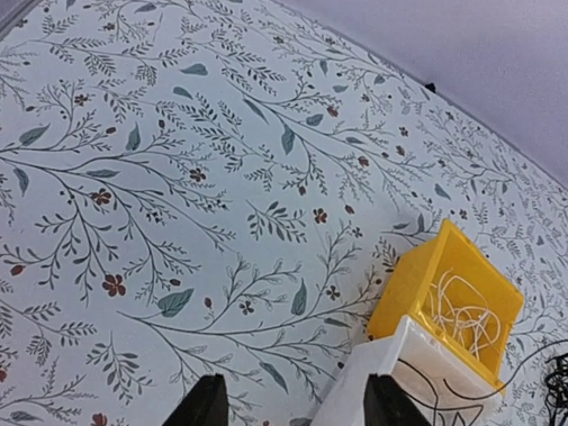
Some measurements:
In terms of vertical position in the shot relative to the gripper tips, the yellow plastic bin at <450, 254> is further up.
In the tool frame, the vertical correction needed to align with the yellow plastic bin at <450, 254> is 12cm down.
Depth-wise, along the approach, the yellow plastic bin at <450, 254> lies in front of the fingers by 24cm.
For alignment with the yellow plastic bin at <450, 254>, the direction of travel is right.
